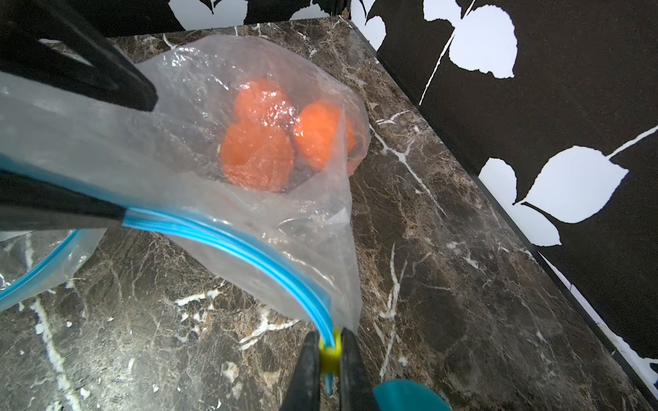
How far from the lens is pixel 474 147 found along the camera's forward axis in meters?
0.369

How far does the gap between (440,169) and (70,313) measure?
17.52 inches

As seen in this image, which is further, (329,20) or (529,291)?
(329,20)

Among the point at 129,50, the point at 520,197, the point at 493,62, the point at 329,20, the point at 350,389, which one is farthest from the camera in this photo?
the point at 329,20

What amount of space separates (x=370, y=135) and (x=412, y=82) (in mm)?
177

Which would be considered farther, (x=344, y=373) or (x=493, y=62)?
(x=493, y=62)

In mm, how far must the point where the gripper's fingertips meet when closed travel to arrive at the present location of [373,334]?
159

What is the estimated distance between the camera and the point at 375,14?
0.463 metres

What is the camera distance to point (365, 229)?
11.11 inches

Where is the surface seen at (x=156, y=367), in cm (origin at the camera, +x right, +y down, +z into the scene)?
(-14.6, 12.5, 19.7)

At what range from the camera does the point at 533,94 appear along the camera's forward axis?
0.928ft

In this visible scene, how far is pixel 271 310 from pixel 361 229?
0.431ft

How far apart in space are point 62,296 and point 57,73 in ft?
0.714

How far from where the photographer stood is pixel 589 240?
0.915 feet

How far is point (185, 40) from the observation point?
15.24 inches

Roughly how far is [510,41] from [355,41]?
26.9 centimetres

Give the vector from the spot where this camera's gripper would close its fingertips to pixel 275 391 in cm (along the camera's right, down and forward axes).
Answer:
(-4.5, 9.7, 10.6)

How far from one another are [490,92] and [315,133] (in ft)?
0.888

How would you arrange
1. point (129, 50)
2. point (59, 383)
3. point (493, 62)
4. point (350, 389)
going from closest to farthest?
1. point (350, 389)
2. point (59, 383)
3. point (493, 62)
4. point (129, 50)

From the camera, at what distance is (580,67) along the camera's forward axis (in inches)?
9.54

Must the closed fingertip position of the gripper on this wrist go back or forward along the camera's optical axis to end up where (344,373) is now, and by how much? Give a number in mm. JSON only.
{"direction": "back", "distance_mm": 25}

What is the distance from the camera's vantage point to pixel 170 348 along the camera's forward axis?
20.4 centimetres

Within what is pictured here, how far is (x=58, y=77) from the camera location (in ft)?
0.296

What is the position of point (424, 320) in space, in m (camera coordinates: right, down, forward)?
(0.105, 0.108, 0.246)

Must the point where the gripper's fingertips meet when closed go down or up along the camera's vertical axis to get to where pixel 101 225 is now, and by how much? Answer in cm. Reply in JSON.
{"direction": "up", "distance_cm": 4.6}

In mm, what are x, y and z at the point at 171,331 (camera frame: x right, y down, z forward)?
(-141, 102, 210)

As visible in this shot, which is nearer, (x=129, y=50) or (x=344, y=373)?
(x=344, y=373)
